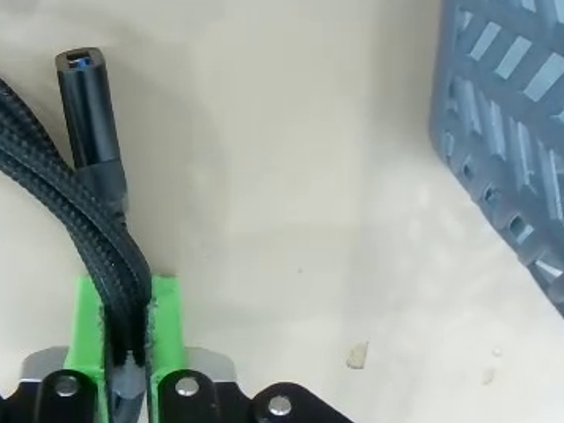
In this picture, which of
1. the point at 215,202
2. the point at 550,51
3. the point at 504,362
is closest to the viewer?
the point at 550,51

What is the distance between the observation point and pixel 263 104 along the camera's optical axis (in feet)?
0.418

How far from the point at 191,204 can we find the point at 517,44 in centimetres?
8.3

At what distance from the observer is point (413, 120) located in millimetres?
134

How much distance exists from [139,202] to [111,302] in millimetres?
25

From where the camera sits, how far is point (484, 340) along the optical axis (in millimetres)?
180

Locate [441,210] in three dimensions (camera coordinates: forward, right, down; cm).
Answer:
(14.9, 4.3, 0.0)

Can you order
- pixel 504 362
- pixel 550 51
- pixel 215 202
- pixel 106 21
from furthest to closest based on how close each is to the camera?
pixel 504 362
pixel 215 202
pixel 106 21
pixel 550 51

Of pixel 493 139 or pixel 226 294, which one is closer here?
pixel 493 139

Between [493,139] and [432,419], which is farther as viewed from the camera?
[432,419]

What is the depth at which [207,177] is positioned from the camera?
0.135 meters

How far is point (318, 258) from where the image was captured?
152 millimetres

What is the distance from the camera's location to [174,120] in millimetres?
126

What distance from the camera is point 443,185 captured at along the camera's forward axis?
0.145 m

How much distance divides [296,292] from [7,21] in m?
0.101

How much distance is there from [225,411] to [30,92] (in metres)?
0.079

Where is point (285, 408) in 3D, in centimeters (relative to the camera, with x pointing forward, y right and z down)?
(9.9, 0.0, 3.6)

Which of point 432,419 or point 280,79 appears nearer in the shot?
point 280,79

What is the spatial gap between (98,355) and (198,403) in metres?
0.025

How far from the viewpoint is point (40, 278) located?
0.144m

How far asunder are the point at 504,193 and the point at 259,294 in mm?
73

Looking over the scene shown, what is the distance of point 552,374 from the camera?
7.84 inches

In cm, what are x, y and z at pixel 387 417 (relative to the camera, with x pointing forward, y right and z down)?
(19.4, 3.7, 7.4)
